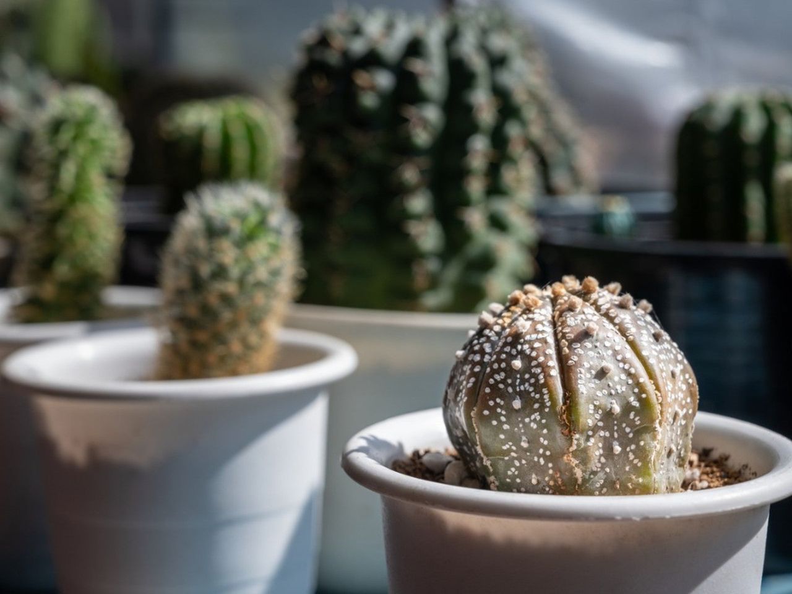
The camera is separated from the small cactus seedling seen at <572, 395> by 0.33 meters.
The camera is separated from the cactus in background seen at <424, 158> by 0.51 meters.
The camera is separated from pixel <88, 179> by 0.54 meters.
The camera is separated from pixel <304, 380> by 0.43 meters.
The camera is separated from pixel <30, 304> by 0.54 meters.
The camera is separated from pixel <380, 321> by 0.48 meters.
